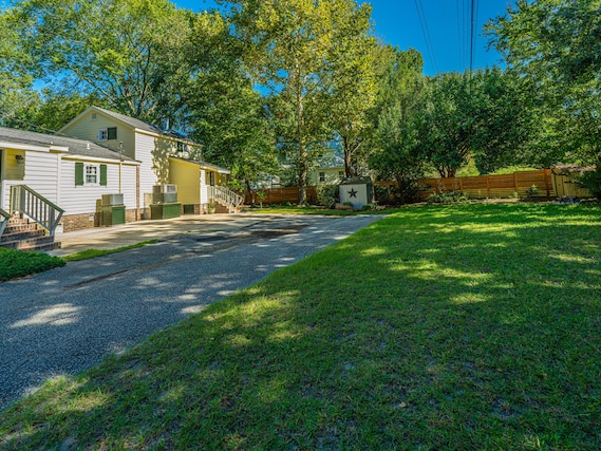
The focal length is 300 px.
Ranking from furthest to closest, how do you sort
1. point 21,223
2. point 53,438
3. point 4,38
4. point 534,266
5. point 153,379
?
point 4,38, point 21,223, point 534,266, point 153,379, point 53,438

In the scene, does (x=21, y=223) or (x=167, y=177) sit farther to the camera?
(x=167, y=177)

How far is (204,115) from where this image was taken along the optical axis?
73.7ft

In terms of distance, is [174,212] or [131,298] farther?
[174,212]

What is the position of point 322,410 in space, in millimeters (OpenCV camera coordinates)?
(131, 1071, 1737)

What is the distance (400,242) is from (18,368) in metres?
6.03

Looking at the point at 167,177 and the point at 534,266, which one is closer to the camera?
the point at 534,266

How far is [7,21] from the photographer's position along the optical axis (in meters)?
22.5

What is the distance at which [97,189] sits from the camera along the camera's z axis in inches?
552

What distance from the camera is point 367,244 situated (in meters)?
6.56

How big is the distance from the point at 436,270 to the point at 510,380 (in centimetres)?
250

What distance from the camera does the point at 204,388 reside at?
202 cm

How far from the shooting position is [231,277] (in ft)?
16.2

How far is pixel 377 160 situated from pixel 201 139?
43.3ft

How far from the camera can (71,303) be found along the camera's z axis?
4111mm

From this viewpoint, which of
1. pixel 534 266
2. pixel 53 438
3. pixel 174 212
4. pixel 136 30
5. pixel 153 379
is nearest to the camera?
pixel 53 438

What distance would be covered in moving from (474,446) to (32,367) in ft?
10.7

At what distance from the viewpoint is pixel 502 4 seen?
14.9 metres

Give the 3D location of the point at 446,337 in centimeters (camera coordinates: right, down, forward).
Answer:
(120, 92, 242)

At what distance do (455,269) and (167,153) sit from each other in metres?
19.2

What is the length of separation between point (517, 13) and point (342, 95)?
9708 millimetres

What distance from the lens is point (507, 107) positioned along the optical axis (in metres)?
17.0

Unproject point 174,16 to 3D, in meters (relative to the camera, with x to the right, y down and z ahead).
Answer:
(-10.49, -17.55, 25.61)
